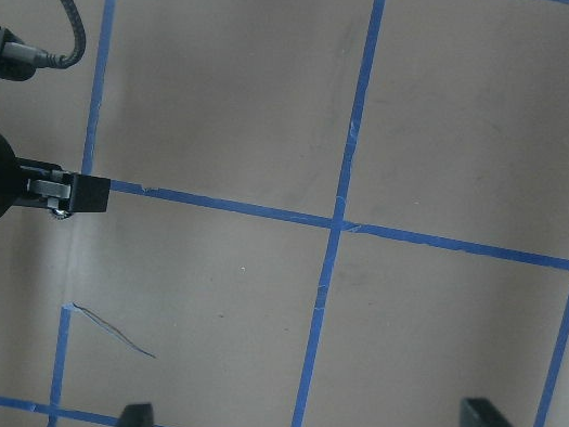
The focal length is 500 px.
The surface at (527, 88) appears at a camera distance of 47.3 centimetres.
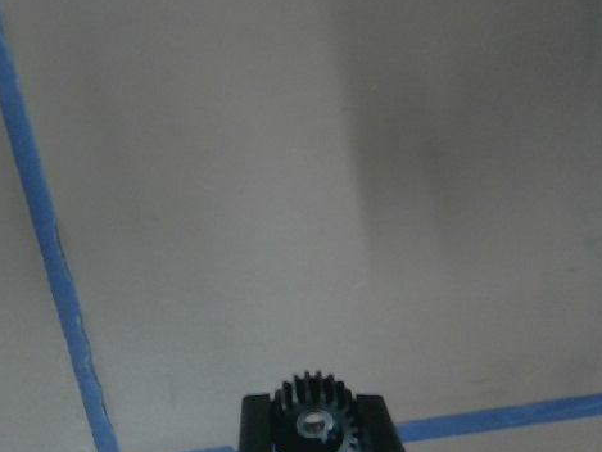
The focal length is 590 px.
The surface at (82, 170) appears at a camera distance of 22.2 centimetres.
